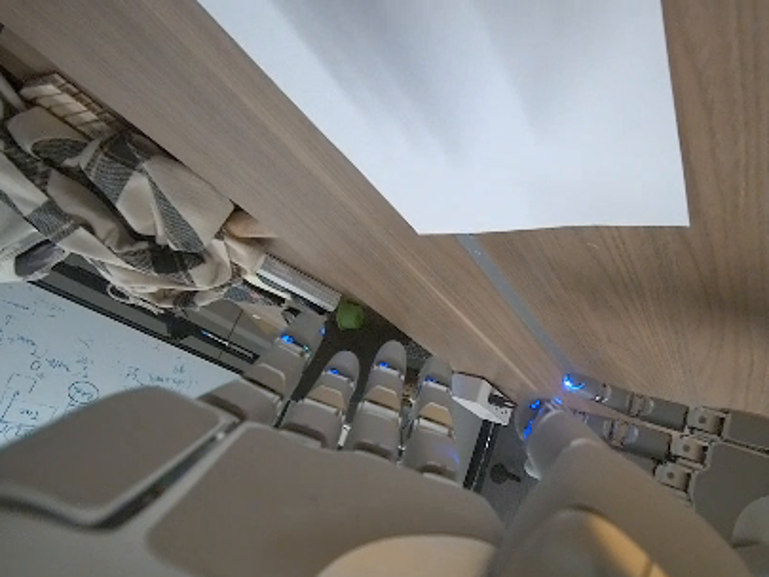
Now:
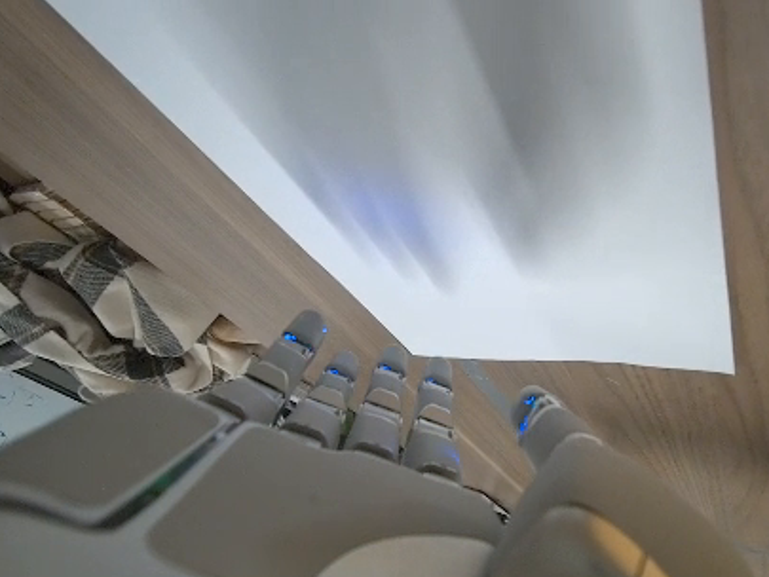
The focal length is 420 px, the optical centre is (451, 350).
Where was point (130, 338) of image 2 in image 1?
[152, 235]
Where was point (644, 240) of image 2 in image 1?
[610, 98]
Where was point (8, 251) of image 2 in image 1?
[30, 148]
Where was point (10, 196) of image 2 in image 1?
[21, 91]
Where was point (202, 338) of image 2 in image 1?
[219, 234]
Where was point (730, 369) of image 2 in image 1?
[686, 221]
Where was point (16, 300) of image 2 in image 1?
[44, 197]
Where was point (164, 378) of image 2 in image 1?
[187, 274]
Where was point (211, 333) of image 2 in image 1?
[227, 229]
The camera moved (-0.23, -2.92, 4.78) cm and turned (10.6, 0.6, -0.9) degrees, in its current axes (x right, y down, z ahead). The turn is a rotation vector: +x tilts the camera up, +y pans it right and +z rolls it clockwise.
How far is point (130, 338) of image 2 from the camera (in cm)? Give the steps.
In image 1: (152, 235)
Lens distortion: small, but non-square pixels can throw off triangulation
Estimated depth ≈ 51.9 cm
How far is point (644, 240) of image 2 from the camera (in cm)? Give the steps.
In image 1: (610, 98)
Lens distortion: small, but non-square pixels can throw off triangulation
Estimated depth ≈ 16.3 cm
